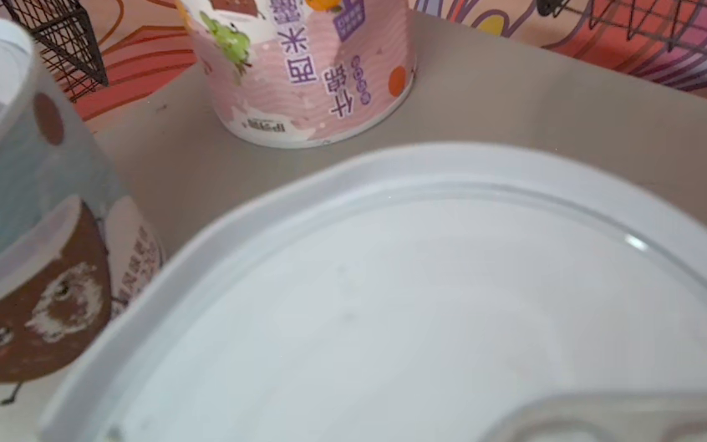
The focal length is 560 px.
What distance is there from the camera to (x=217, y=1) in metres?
0.154

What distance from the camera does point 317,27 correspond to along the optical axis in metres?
0.158

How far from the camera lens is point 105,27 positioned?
1.812 feet

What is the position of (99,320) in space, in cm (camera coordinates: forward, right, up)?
(13.7, -5.4, -1.9)

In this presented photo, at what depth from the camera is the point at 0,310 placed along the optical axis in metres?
0.118

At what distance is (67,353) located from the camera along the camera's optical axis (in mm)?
133

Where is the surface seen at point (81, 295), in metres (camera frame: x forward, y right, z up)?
(0.132, -0.056, -0.014)

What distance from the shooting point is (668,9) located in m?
0.329

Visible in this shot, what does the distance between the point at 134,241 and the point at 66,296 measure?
27 millimetres

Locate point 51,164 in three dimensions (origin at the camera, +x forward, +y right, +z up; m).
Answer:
(0.122, -0.059, 0.012)

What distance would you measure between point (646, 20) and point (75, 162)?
352 millimetres

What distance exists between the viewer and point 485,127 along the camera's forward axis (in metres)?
0.178

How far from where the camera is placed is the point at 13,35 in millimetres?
133

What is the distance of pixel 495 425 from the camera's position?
9.1 cm
